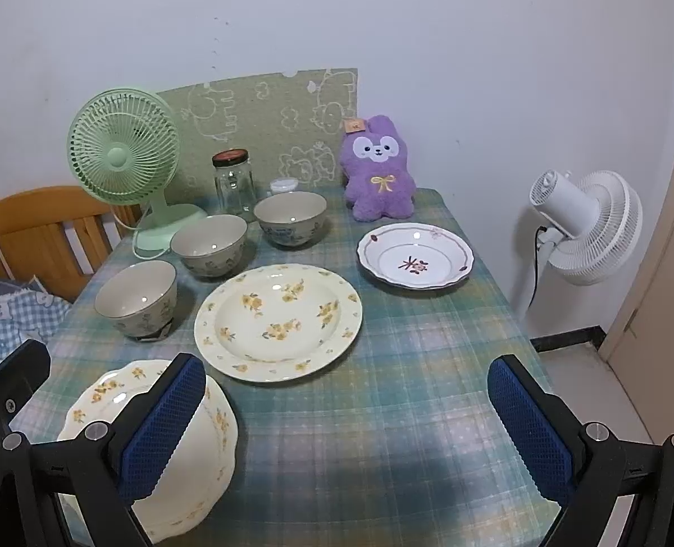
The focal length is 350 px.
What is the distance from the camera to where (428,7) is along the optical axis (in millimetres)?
537

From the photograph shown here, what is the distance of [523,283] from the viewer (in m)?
0.986

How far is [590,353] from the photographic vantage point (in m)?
1.174

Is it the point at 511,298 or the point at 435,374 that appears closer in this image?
the point at 435,374

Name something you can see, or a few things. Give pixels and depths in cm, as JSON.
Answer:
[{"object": "scalloped plate", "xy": [214, 441], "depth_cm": 29.5}]

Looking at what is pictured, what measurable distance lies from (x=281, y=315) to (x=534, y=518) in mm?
384

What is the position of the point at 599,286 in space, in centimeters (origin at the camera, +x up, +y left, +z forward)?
(-5.9, -97.4, 102.1)

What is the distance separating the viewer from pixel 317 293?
1.526ft

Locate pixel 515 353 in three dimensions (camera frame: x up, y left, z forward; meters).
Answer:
(-0.100, -0.218, 0.378)

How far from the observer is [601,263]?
571 millimetres

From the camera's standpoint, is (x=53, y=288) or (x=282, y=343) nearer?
(x=282, y=343)

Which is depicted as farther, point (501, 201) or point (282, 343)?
point (501, 201)

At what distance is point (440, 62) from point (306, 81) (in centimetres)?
28.9

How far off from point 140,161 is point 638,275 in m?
1.520

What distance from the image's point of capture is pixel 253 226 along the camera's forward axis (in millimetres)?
666

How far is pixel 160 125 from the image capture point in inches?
18.69

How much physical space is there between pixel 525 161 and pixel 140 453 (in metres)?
0.920

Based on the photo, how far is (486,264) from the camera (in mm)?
935
